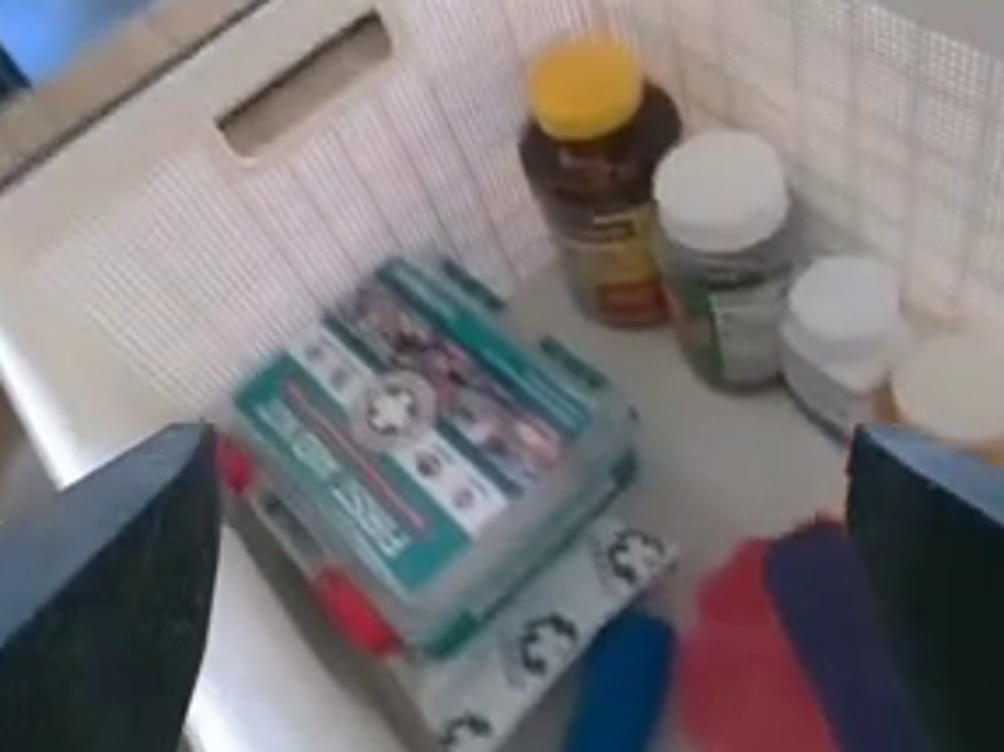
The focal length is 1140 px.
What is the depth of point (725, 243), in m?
0.438
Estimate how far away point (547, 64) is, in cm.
48.8
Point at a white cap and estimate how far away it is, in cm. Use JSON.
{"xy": [722, 187], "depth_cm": 44.4}
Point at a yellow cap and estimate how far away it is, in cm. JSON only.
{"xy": [582, 71], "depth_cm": 47.7}
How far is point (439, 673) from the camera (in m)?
0.431
